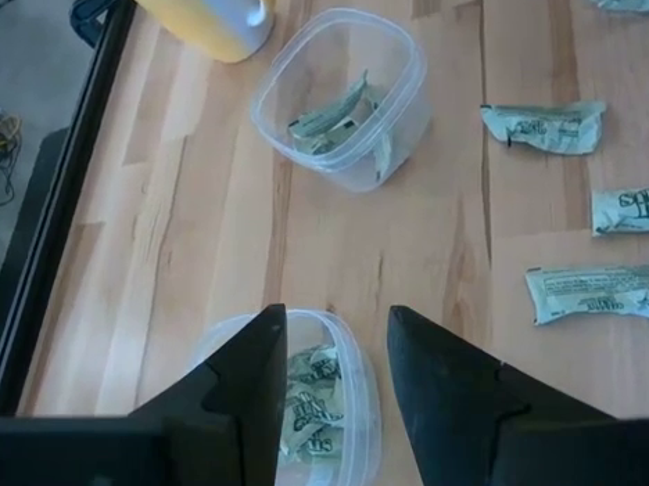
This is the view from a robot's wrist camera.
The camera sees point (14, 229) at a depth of 217.7 centimetres.
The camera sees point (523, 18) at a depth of 25.7 centimetres.
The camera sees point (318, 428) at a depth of 21.0 centimetres.
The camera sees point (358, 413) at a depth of 17.3 centimetres.
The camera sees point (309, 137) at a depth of 26.4 centimetres.
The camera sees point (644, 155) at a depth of 20.6 centimetres.
